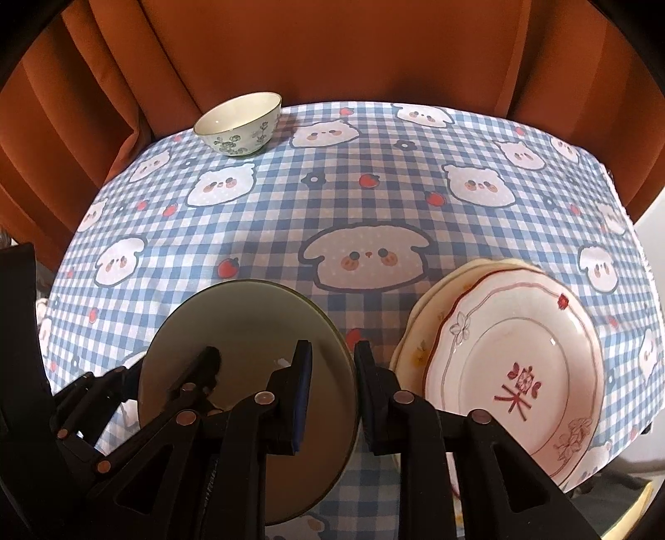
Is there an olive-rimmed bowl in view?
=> Yes
